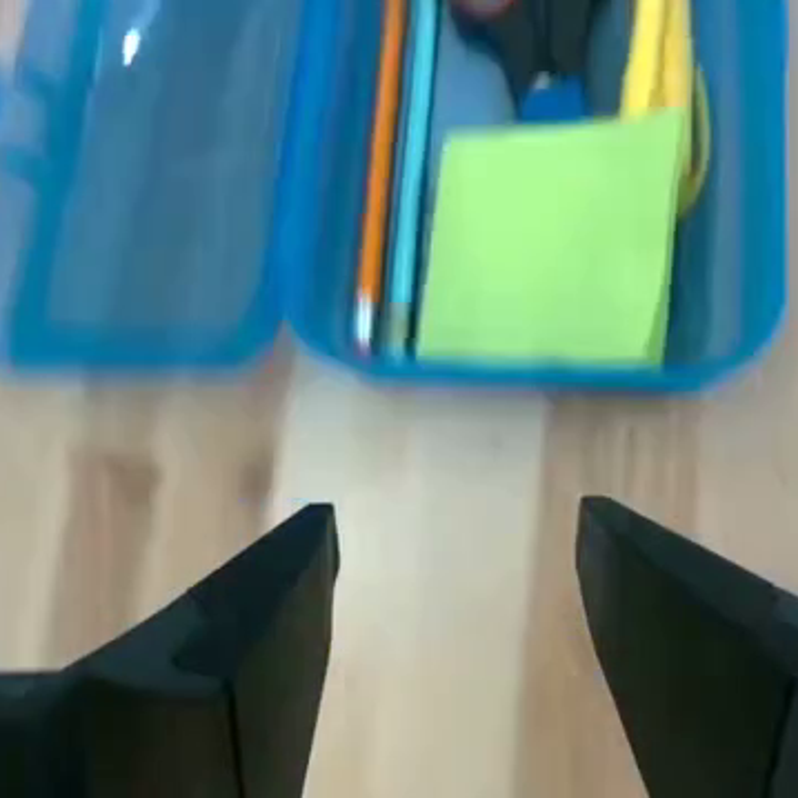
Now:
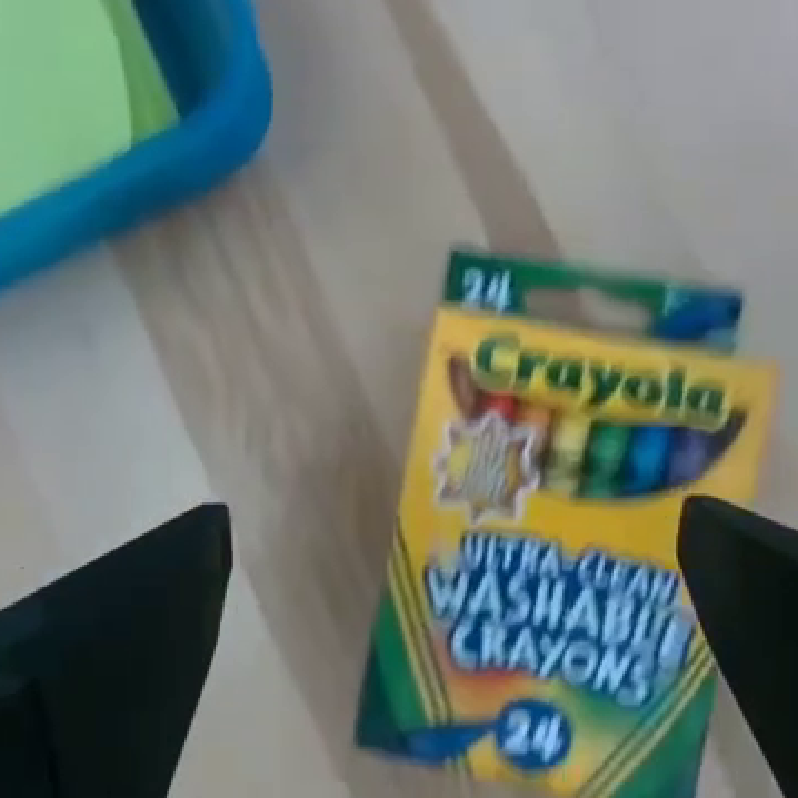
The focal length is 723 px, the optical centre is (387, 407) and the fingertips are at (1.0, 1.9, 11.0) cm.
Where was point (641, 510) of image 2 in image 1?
out of view
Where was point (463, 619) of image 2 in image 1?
out of view
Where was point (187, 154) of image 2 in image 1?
[650, 383]
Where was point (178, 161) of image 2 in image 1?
[641, 384]
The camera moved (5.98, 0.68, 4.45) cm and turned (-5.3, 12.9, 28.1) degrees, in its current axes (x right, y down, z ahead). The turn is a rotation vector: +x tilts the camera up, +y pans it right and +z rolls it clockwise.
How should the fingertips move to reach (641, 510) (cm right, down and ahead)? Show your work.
Same point in image 1: out of view, so can't triangulate
Estimated depth ≈ 13.9 cm
Right of the camera = (x − centre x) × depth / focal length = (641 − 387) × 13.9 / 723 = 4.9 cm
Down from the camera = (y − centre y) × depth / focal length = (510 − 407) × 13.9 / 723 = 2.0 cm
From the fingertips = (right, down, depth) − fingertips = (4.9, 2.0, 13.9) − (1.0, 1.9, 11.0) = (3.9, 0.1, 2.9) cm
Would closing now pinch that exact spot? no
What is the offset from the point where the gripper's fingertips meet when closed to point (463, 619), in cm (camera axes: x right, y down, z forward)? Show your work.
Same point in image 1: out of view, so can't triangulate
Estimated depth ≈ 14.2 cm
Right of the camera = (x − centre x) × depth / focal length = (463 − 387) × 14.2 / 723 = 1.5 cm
Down from the camera = (y − centre y) × depth / focal length = (619 − 407) × 14.2 / 723 = 4.2 cm
From the fingertips = (right, down, depth) − fingertips = (1.5, 4.2, 14.2) − (1.0, 1.9, 11.0) = (0.5, 2.3, 3.2) cm
Would closing now pinch that exact spot? no
